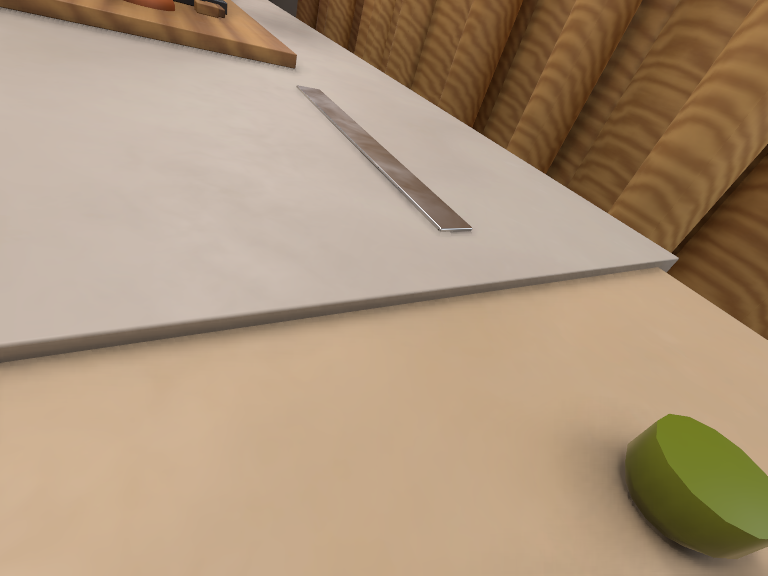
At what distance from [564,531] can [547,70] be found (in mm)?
1107

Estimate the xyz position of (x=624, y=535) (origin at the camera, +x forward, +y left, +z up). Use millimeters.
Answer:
(167, -108, -111)

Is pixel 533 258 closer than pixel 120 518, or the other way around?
pixel 120 518

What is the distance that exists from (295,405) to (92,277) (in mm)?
120

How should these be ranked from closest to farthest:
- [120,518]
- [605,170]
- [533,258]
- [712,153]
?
[120,518] < [533,258] < [712,153] < [605,170]

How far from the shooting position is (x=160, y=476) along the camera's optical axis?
136 mm

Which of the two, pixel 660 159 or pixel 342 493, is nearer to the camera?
pixel 342 493

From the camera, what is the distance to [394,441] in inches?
6.77

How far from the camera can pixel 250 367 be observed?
182 millimetres

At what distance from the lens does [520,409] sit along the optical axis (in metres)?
0.208

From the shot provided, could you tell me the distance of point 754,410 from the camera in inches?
10.57

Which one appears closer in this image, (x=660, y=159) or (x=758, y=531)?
(x=758, y=531)

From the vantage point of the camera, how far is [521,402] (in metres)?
0.212

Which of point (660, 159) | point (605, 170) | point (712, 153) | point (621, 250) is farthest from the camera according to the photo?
point (605, 170)

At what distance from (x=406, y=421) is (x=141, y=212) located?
20.7cm

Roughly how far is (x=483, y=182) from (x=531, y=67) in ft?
3.454

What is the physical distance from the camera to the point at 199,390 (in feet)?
0.542

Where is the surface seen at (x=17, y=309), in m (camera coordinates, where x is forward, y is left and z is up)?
(0.160, 0.158, -0.009)

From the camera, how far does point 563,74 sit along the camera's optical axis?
0.939m

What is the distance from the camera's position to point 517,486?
171mm

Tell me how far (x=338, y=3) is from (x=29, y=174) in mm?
2143

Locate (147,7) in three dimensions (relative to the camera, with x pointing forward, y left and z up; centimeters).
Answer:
(63.6, 40.3, 47.9)

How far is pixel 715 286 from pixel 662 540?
895mm
